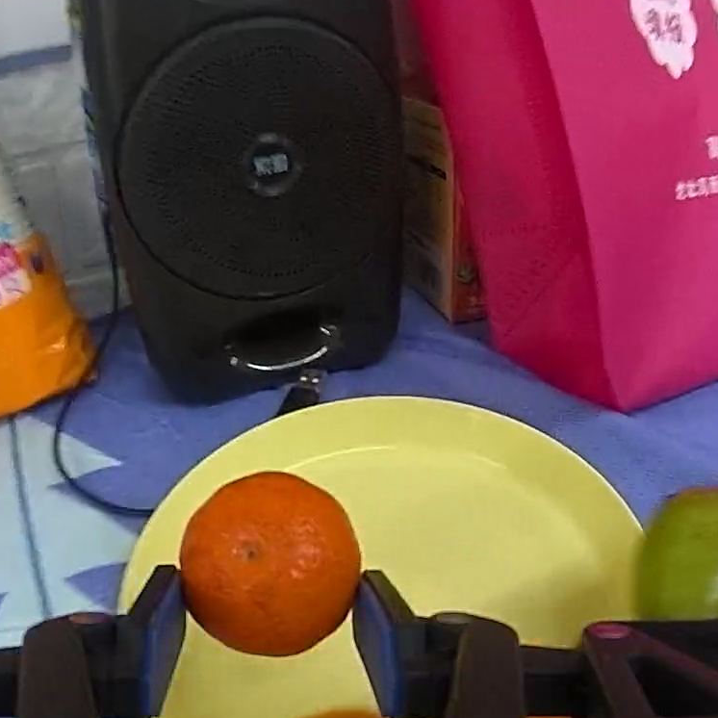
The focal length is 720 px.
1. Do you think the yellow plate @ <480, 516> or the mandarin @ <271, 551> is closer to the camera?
The mandarin
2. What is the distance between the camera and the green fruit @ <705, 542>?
15.0 centimeters
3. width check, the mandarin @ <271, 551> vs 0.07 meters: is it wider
No
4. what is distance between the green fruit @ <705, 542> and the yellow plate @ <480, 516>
12.1 centimeters
